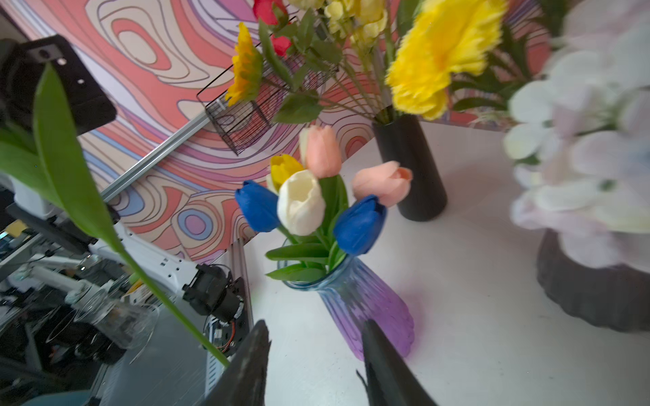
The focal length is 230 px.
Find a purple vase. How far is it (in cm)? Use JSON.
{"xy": [366, 295], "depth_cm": 28.3}
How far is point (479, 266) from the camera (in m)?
0.36
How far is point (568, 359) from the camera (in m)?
0.25
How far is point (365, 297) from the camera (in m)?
0.28
